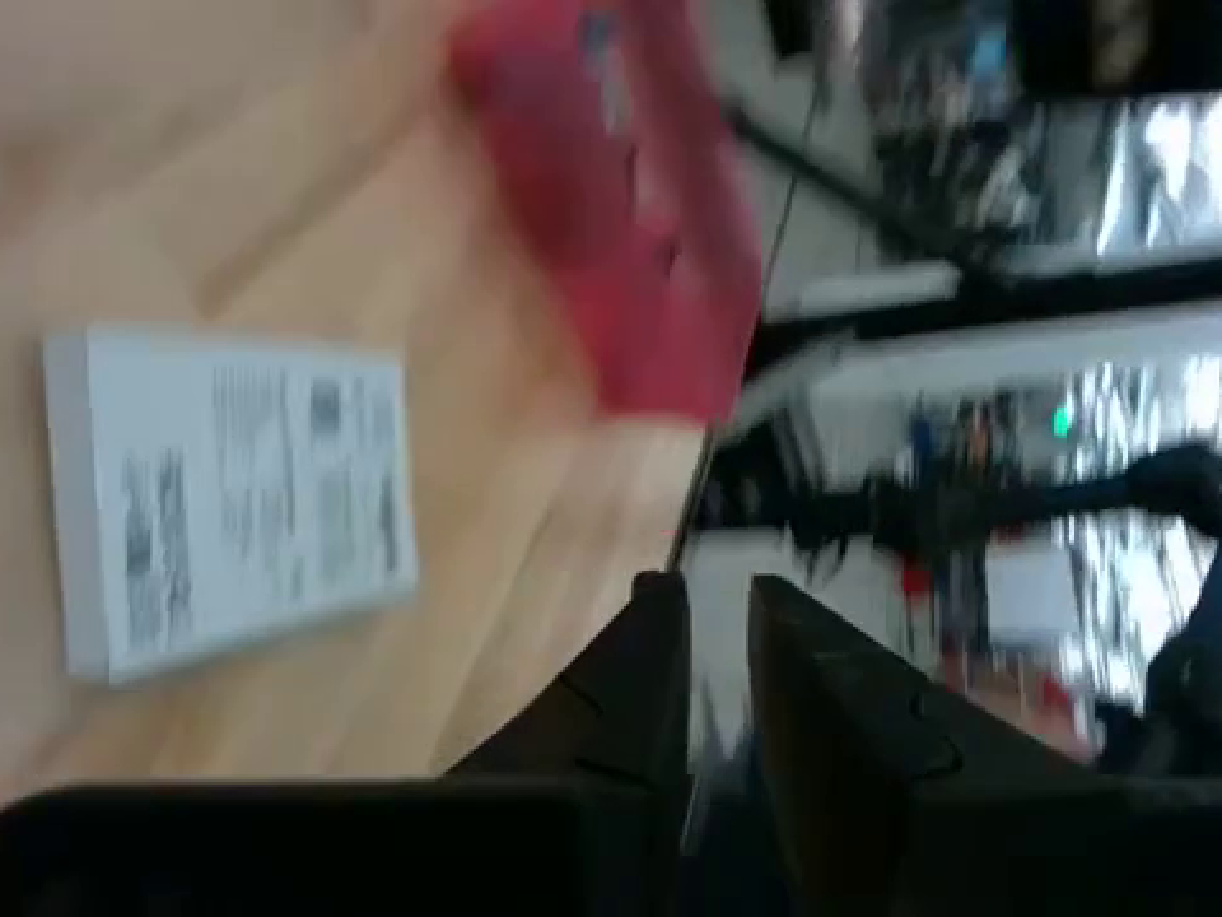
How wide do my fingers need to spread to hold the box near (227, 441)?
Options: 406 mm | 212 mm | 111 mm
111 mm
